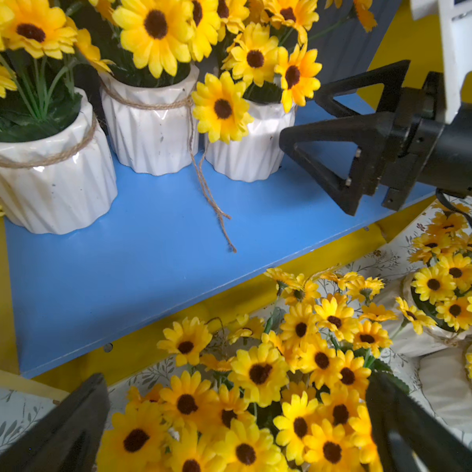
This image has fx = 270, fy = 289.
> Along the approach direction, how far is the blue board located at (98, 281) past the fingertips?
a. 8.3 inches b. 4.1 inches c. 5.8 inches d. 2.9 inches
b
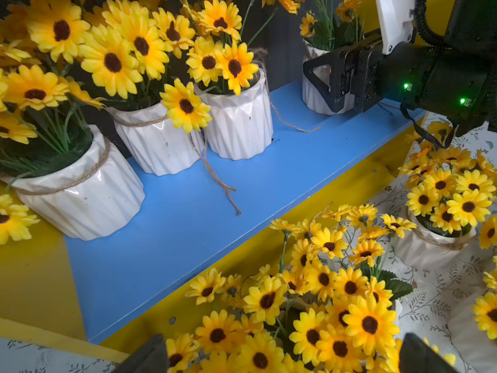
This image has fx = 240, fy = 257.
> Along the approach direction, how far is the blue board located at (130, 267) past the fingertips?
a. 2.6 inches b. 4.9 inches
b
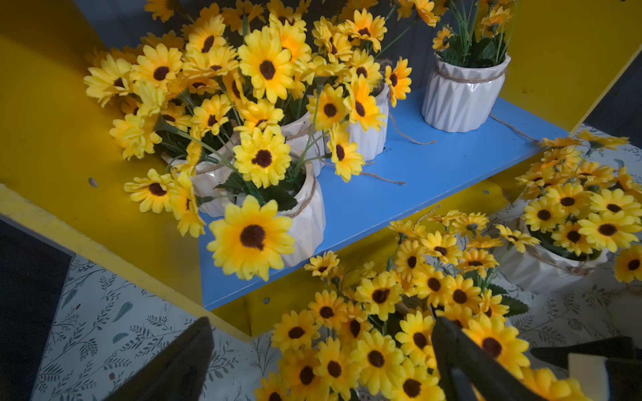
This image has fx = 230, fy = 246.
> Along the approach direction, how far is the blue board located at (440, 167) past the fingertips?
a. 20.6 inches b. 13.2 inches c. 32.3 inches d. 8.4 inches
d
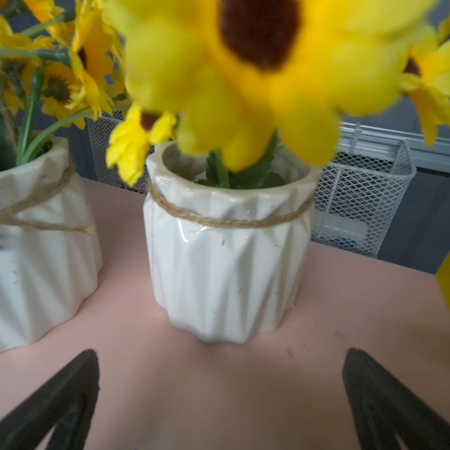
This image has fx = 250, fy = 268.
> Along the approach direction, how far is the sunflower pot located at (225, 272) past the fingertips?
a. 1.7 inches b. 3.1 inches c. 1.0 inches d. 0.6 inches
c
